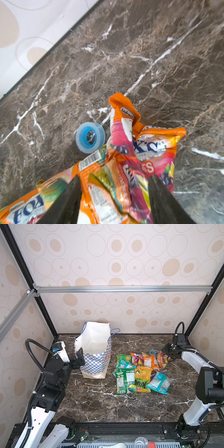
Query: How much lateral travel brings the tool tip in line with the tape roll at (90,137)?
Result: left 4.2 cm
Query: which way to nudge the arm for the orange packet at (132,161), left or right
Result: right
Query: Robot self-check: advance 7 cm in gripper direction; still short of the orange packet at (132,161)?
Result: no
